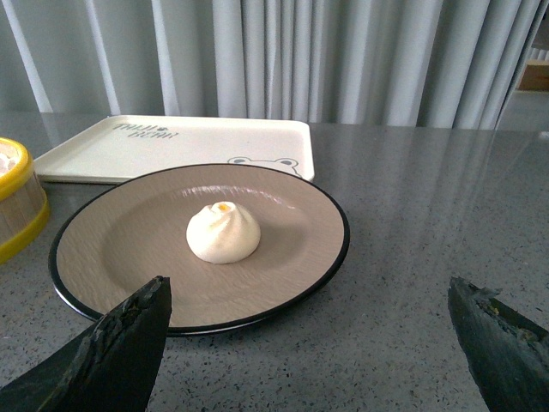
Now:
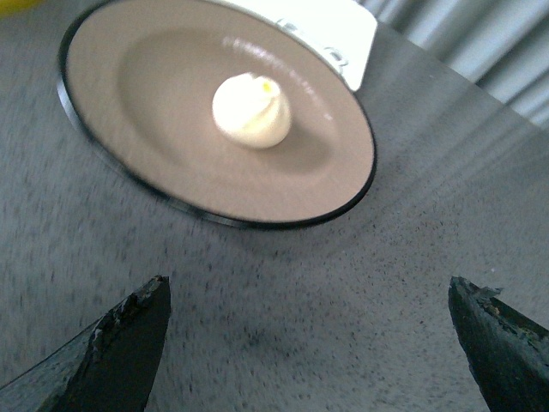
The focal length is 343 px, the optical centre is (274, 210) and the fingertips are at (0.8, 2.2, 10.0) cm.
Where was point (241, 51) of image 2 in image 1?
[200, 194]
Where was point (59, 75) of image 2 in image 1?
[52, 278]
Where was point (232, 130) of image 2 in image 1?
[210, 255]
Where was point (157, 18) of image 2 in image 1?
[123, 202]
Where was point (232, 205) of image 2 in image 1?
[226, 314]
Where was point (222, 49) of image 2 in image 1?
[184, 200]
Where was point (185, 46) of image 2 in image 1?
[153, 212]
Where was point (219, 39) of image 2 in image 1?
[178, 195]
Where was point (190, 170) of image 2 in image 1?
[184, 303]
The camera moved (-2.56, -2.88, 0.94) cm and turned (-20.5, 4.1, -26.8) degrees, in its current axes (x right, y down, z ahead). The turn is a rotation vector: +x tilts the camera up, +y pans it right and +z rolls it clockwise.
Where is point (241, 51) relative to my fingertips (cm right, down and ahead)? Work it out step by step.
In image 1: (200, 194)
Lens distortion: small
Without the rotation = (200, 194) rotated by (20.5, -4.1, 26.8) degrees = (213, 23)
Shift in x = 213 − 241 = -28 px
Pixels from centre = 213 − 274 = -61 px
Depth = (focal length × move right − pixels from centre × move ahead) ÷ shift = (343 × (-2.56) − (-61) × 0.94) ÷ (-28) = (-878.08 − (-57.34)) ÷ (-28) = -820.74 ÷ (-28) = 29.3 cm
Right of the camera = (x − centre x) × depth ÷ focal length = (241 − 274) × 29.3 ÷ 343 = -2.8 cm
Down from the camera = (y − centre y) × depth ÷ focal length = (51 − 210) × 29.3 ÷ 343 = -13.6 cm
From the fingertips = (right, down, depth) − fingertips = (-2.8, -13.6, 29.3) − (0.8, 2.2, 10.0) = (-3.6, -15.8, 19.3) cm
Is that point where the fingertips would close? no
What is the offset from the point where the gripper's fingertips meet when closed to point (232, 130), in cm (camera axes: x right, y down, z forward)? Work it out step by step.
In image 1: (210, 255)
Lens distortion: small
Without the rotation = (210, 255) rotated by (20.5, -4.1, 26.8) degrees = (197, 93)
Shift in y = 93 − 130 = -37 px
Pixels from centre = 93 − 210 = -117 px
Depth = (focal length × move down − pixels from centre × move ahead) ÷ shift = (343 × (-2.88) − (-117) × 0.94) ÷ (-37) = (-987.84 − (-109.98)) ÷ (-37) = -877.86 ÷ (-37) = 23.7 cm
Right of the camera = (x − centre x) × depth ÷ focal length = (232 − 274) × 23.7 ÷ 343 = -2.9 cm
Down from the camera = (y − centre y) × depth ÷ focal length = (130 − 210) × 23.7 ÷ 343 = -5.5 cm
From the fingertips = (right, down, depth) − fingertips = (-2.9, -5.5, 23.7) − (0.8, 2.2, 10.0) = (-3.7, -7.7, 13.7) cm
Is that point where the fingertips would close? no
